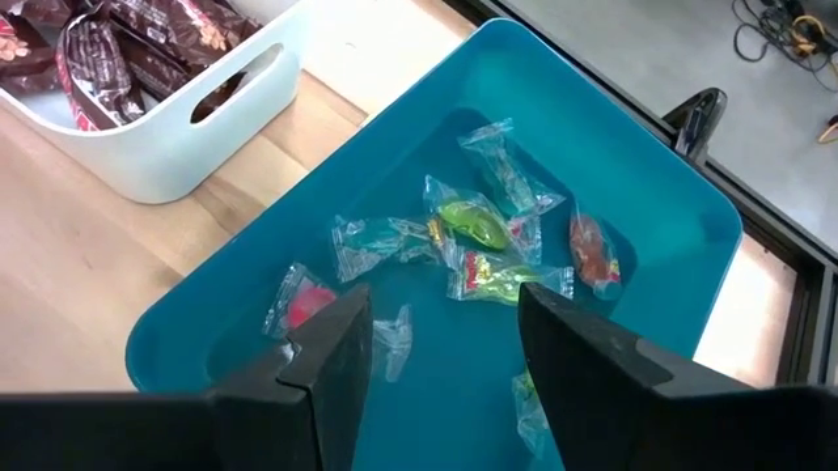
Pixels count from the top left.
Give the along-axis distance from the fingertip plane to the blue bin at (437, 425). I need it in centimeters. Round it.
around 7 centimeters
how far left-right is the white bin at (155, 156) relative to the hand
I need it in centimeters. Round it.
left: 12 centimeters
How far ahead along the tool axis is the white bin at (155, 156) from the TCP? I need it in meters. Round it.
around 0.08 meters
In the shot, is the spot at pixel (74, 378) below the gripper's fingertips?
yes
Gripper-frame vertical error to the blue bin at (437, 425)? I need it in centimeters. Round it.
down: 11 centimeters
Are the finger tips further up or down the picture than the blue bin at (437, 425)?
up
